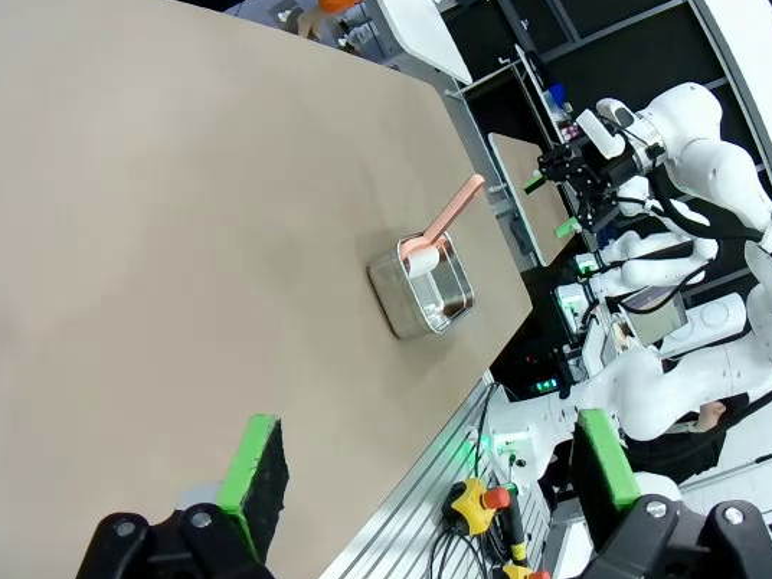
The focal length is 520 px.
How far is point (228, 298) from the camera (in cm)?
42.8
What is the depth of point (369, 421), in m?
0.535
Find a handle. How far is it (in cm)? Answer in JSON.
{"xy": [470, 189], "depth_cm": 66.3}
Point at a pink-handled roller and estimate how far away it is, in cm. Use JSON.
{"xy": [418, 251], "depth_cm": 67.7}
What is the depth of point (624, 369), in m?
1.000
